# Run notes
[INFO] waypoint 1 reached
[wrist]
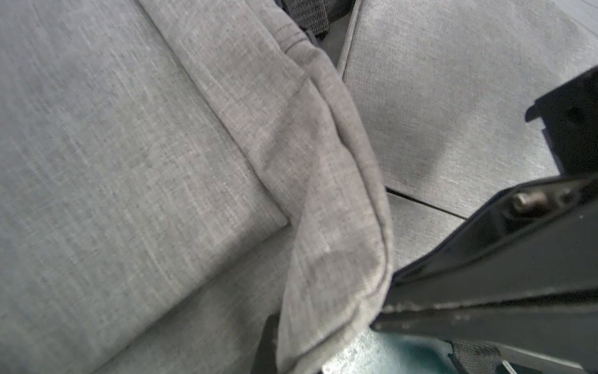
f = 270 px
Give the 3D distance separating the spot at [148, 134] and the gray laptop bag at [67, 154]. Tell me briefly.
approx 0.025 m
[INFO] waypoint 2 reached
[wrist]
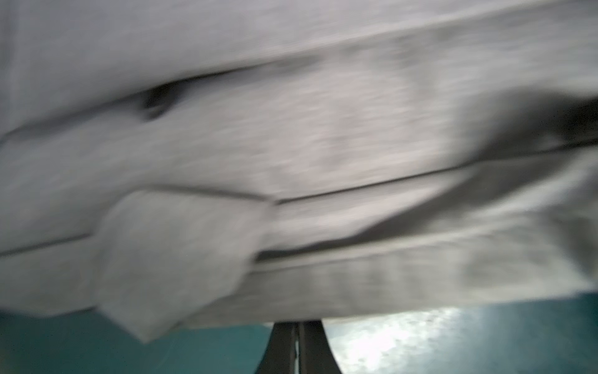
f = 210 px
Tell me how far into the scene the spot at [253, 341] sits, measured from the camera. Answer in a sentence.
The depth is 0.141 m.
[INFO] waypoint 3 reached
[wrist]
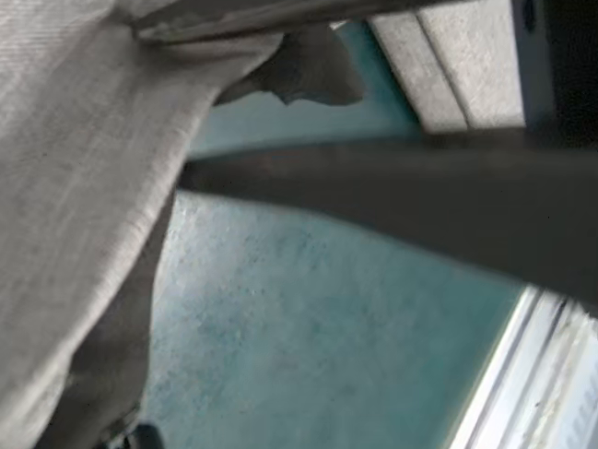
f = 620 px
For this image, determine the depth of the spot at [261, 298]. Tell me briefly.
Maybe 0.257 m.
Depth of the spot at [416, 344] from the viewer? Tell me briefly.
0.342 m or so.
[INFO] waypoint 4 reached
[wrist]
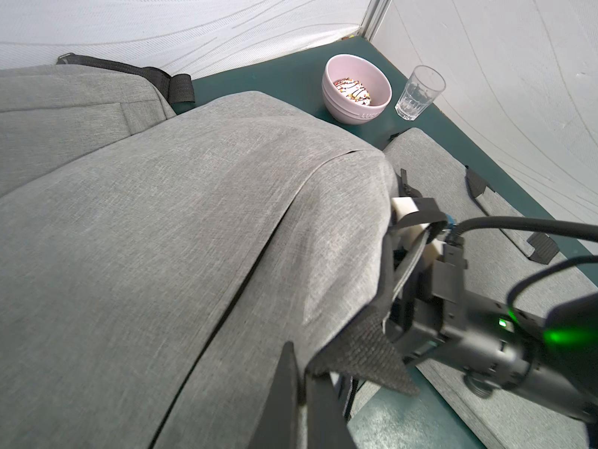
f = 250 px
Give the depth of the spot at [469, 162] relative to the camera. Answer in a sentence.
It's 0.507 m away.
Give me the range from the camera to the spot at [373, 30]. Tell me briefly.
Estimated at 0.656 m.
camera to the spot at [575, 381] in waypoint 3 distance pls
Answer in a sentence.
Its depth is about 0.480 m.
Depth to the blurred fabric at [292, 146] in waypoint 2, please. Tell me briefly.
0.074 m or so.
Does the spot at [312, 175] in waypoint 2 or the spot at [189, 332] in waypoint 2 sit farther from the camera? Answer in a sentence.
It would be the spot at [189, 332] in waypoint 2.
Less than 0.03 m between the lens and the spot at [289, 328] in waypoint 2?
No.
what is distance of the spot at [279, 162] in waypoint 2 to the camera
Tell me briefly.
Estimated at 0.077 m.
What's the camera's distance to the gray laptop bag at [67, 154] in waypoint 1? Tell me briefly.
0.082 m.
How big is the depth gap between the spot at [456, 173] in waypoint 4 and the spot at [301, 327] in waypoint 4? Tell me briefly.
0.335 m, approximately.
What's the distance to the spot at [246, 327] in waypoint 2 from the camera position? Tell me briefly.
Close to 0.142 m.
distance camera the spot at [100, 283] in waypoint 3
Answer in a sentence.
It's 0.109 m away.
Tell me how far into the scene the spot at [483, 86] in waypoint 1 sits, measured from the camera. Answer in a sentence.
The depth is 0.199 m.
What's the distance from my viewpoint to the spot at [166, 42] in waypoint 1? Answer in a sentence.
The spot at [166, 42] in waypoint 1 sits about 0.097 m away.
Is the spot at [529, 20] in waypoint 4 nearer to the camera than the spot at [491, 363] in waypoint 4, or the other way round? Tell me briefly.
Going with the spot at [491, 363] in waypoint 4.
